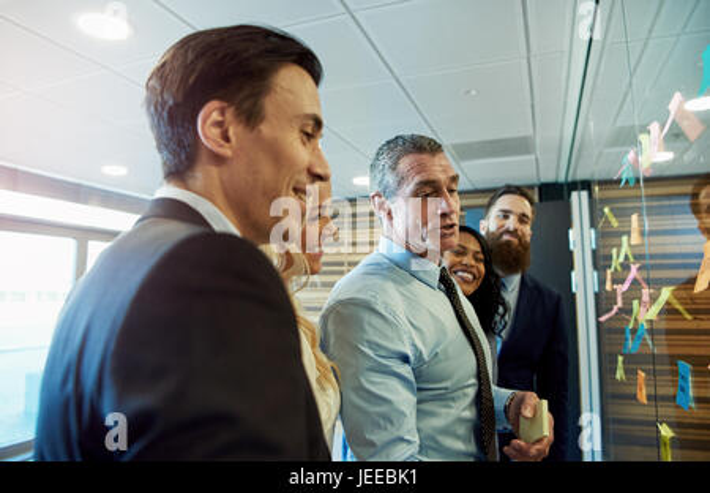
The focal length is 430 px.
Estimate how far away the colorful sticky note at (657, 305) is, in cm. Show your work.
Endpoints: (670, 286), (648, 320)
Real span ≈ 6.7 cm
Span in the image = √((670 - 648)² + (320 - 286)²) = 40 px
Distance = focal length × real span / span in the image = 430 × 6.7 / 40 = 72.0 cm
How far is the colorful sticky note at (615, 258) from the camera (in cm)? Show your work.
Endpoints: (616, 247), (614, 271)
Real span ≈ 6.8 cm
Span in the image = √((616 - 614)² + (271 - 247)²) = 24 px
Distance = focal length × real span / span in the image = 430 × 6.8 / 24 = 121.8 cm
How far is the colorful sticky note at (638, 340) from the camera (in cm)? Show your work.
Endpoints: (643, 324), (631, 353)
Real span ≈ 6.9 cm
Span in the image = √((643 - 631)² + (353 - 324)²) = 31 px
Distance = focal length × real span / span in the image = 430 × 6.9 / 31 = 95.7 cm
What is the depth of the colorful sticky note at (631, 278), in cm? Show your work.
Endpoints: (635, 263), (625, 291)
Real span ≈ 6.6 cm
Span in the image = √((635 - 625)² + (291 - 263)²) = 30 px
Distance = focal length × real span / span in the image = 430 × 6.6 / 30 = 94.6 cm
